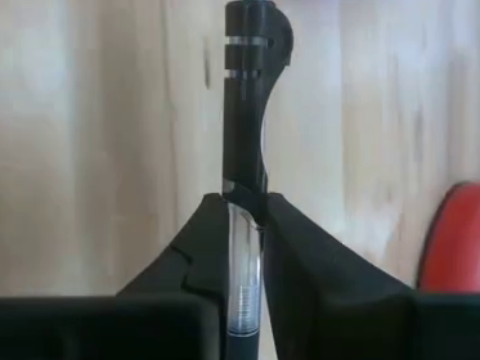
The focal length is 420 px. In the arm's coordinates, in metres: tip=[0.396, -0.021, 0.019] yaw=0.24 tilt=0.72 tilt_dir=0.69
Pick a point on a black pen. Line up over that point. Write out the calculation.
Black pen: pixel (246, 59)
Where the gripper would land: (169, 189)
Offset right in the picture ≈ -0.011 m (as if seen from straight overhead; perspective puts the point's pixel right of the landing spot)
Offset up in the picture ≈ 0.037 m
Picture right, in the arm's axes = (cos(yaw), sin(yaw)) = (cos(0.24), sin(0.24)) = (0.971, 0.238)
Picture up, in the arm's axes = (-sin(yaw), cos(yaw)) = (-0.238, 0.971)
Move = offset right × picture right + offset up × picture up = -0.011 × (0.971, 0.238) + 0.037 × (-0.238, 0.971) = (-0.019, 0.033) m
New position = tip + move = (0.396, -0.021) + (-0.019, 0.033) = (0.377, 0.012) m
Distance to move = √((-0.019)² + 0.033²) = 0.038 m
Already lined up (within 0.02 m)? 0.038 ≥ 0.02, so no
